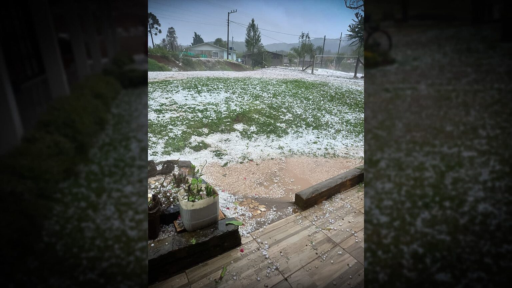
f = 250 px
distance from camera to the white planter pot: 1.5 m.
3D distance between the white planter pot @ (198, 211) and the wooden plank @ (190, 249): 0.2 m.
